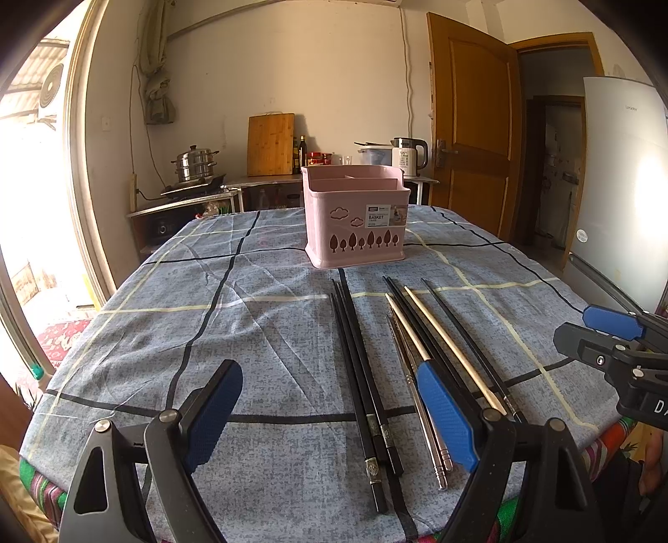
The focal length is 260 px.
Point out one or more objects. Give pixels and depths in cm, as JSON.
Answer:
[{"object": "blue checked tablecloth", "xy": [259, 334], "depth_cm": 24.3}, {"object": "pink basket", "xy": [355, 217], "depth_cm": 34.5}]

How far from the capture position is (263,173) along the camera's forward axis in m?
1.544

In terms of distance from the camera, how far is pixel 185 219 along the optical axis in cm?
135.3

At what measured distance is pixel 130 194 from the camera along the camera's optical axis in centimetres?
110.8

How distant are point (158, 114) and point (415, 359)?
203.4 centimetres

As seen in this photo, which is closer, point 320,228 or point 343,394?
point 343,394

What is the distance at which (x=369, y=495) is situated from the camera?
0.115m

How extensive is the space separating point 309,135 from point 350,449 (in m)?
1.814

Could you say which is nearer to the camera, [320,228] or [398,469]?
[398,469]

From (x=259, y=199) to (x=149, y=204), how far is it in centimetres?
74.5

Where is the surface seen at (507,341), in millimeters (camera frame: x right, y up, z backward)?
(186, -52, -220)

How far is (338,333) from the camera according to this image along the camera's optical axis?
246 mm

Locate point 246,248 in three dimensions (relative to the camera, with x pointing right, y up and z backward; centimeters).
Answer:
(-15.0, 7.9, -43.7)

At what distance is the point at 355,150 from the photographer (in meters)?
1.596

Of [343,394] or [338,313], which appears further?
[338,313]

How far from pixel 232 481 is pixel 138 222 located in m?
1.697

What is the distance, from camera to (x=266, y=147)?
1.470 metres

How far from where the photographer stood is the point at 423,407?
0.556 ft
